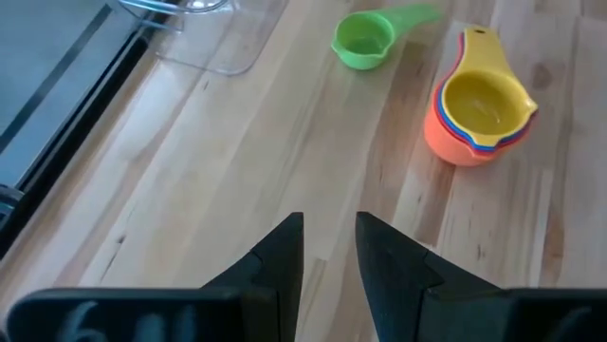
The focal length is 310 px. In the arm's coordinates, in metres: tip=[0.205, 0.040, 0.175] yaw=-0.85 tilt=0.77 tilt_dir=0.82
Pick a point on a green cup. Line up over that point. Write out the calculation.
Green cup: at (370, 29)
Where the gripper would land: (337, 278)
Offset right in the image ≈ 0.051 m
Offset up in the image ≈ 0.269 m
Image right, in the arm's axes = (cos(yaw), sin(yaw)) = (cos(-0.85), sin(-0.85)) = (0.660, -0.751)
Image up, in the arm's axes = (-sin(yaw), cos(yaw)) = (0.751, 0.660)
Move = offset right × image right + offset up × image up = 0.051 × (0.660, -0.751) + 0.269 × (0.751, 0.660) = (0.236, 0.139) m
Goal = tip + move = (0.205, 0.040) + (0.236, 0.139) = (0.441, 0.179) m
Length of the move = √(0.236² + 0.139²) = 0.274 m
Already lined up (within 0.02 m)? 0.274 ≥ 0.02, so no
